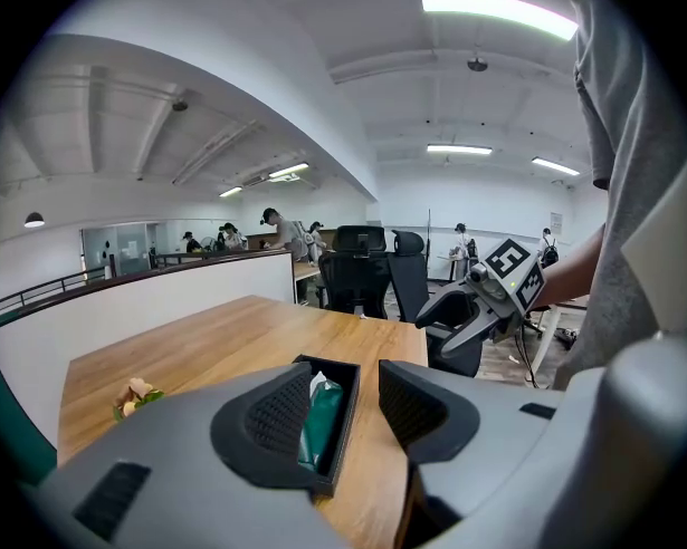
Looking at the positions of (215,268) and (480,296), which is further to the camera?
(215,268)

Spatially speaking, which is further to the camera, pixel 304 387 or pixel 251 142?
pixel 251 142

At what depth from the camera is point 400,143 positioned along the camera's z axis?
3.129m

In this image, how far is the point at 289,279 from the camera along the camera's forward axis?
1.390m

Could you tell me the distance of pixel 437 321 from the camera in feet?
0.887

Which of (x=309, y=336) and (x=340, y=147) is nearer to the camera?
(x=309, y=336)

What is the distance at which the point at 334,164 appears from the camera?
2.178m

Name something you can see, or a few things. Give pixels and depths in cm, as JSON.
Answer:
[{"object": "box", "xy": [334, 410], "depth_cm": 22.5}]

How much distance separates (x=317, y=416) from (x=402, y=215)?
4509 mm

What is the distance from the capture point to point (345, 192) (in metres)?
4.522

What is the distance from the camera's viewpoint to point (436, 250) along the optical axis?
3.893 meters

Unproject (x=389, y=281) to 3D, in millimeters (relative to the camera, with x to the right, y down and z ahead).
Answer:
(322, 51, 1160)

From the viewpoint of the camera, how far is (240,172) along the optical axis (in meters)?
4.454

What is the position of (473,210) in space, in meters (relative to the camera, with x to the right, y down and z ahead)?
(3.156, -1.583, 3.385)

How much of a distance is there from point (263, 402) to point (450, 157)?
16.122 ft

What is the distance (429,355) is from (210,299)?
121.2 cm

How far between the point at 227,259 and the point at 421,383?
107.1cm

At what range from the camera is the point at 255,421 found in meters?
0.054
